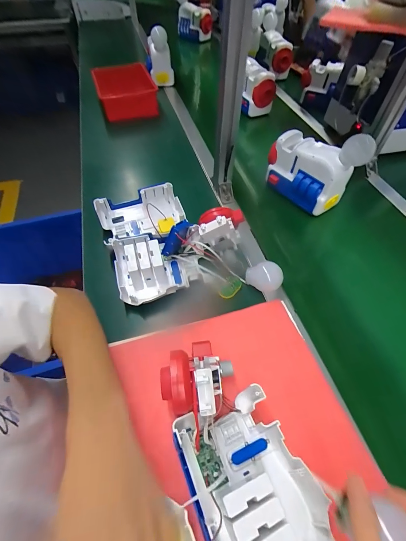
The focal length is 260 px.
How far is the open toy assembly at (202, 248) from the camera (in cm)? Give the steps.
Edges: (116, 285), (282, 270)
Actual size ≈ 35.8 cm
Size in pixels = √((282 − 116)² + (285 − 270)²) = 167 px
Depth = focal length × actual size ÷ size in pixels = 260 × 35.8 ÷ 167 = 55.7 cm
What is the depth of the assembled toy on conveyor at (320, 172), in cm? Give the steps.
Edges: (267, 157), (373, 157)
Actual size ≈ 24.8 cm
Size in pixels = 373 − 267 = 106 px
Depth = focal length × actual size ÷ size in pixels = 260 × 24.8 ÷ 106 = 60.8 cm
